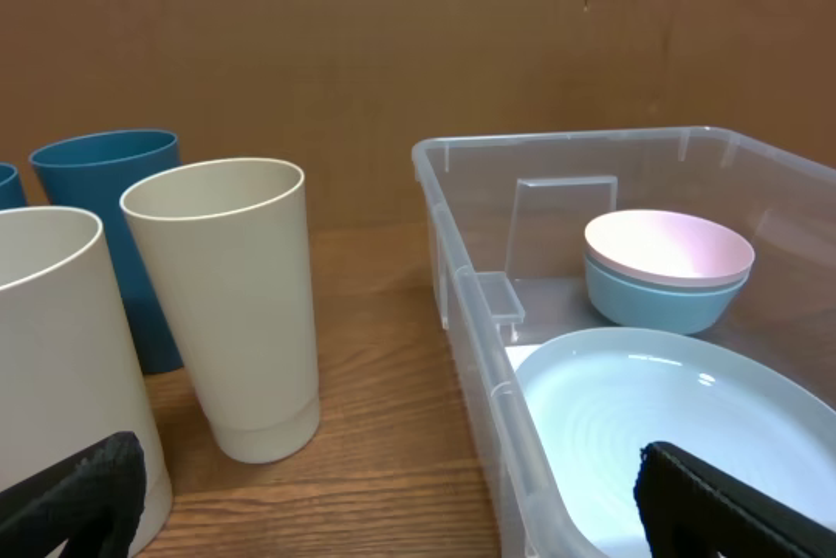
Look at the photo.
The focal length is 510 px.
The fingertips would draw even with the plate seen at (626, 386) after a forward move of 191 millimeters.
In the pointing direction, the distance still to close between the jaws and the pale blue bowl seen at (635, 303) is 256 millimeters.
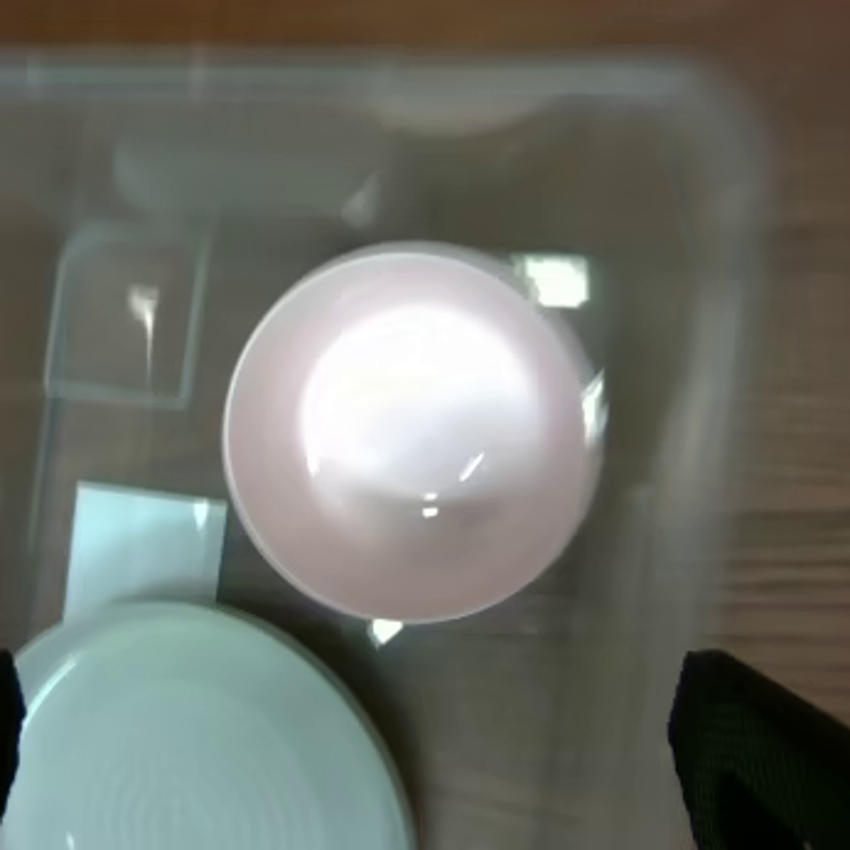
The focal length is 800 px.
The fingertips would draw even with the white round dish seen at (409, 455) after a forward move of 154 millimeters.
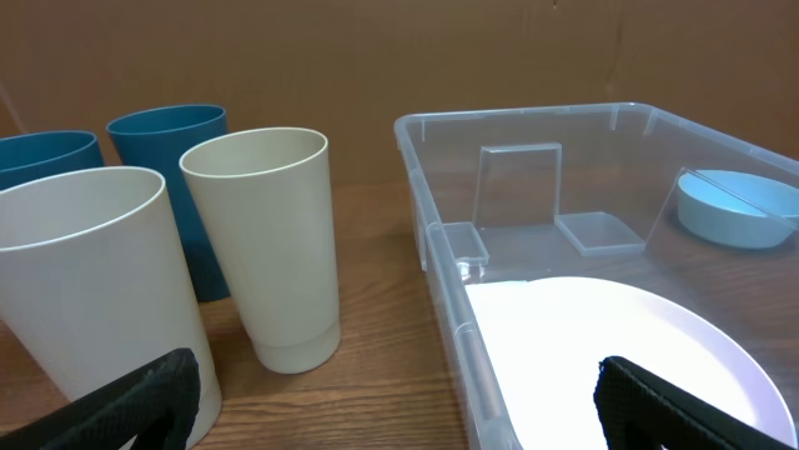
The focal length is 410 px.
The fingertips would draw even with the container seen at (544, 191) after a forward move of 369 millimeters.
